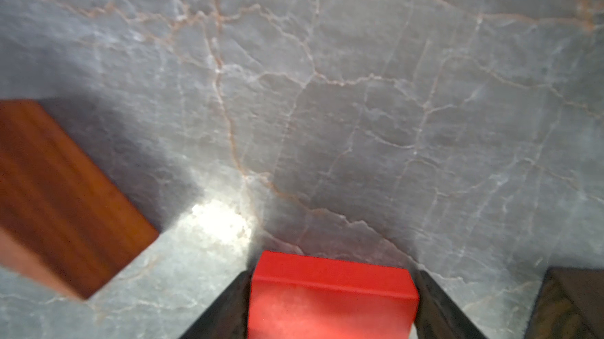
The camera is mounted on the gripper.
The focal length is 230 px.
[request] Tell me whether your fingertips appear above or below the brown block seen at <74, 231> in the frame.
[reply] below
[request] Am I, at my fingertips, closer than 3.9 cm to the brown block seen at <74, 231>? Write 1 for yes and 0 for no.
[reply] 0
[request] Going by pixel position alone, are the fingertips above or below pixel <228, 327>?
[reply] above
